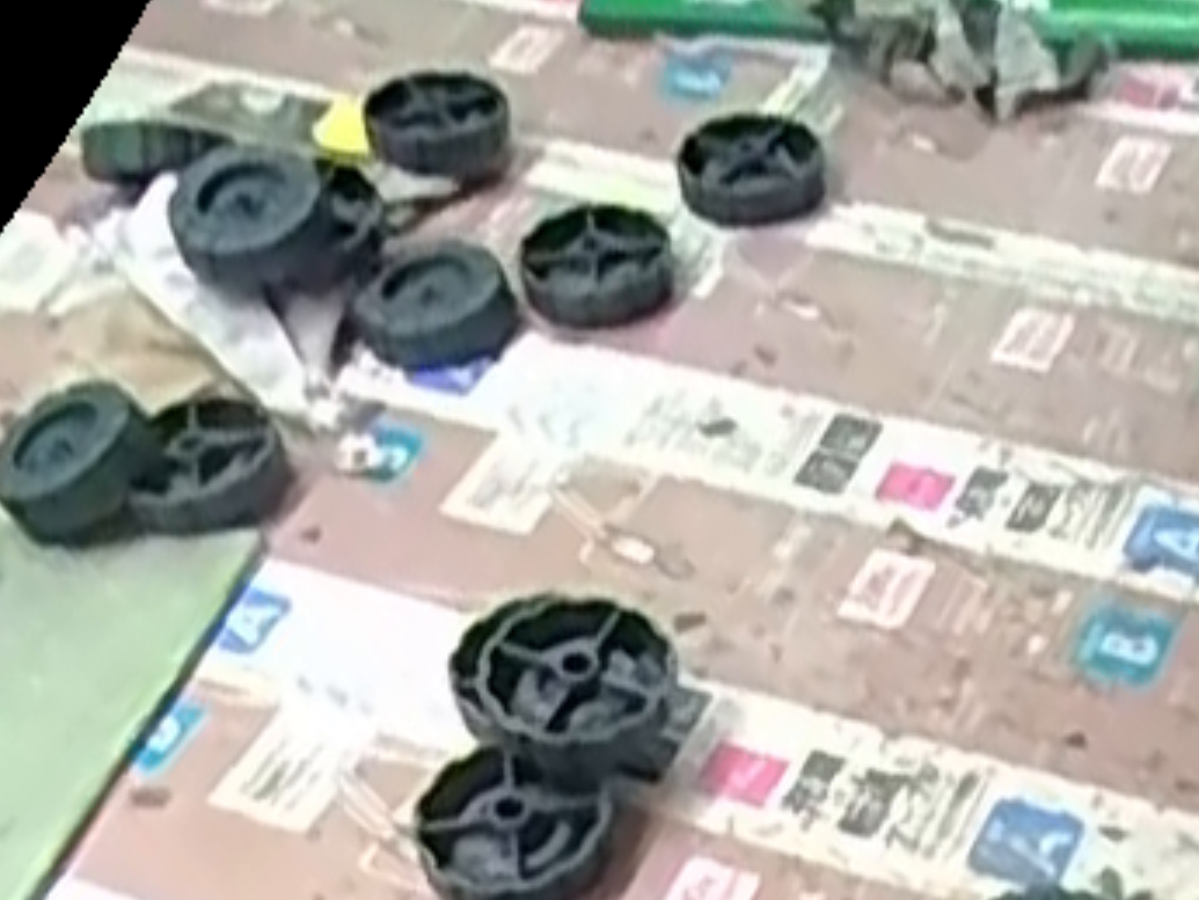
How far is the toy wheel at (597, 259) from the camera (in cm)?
56.5
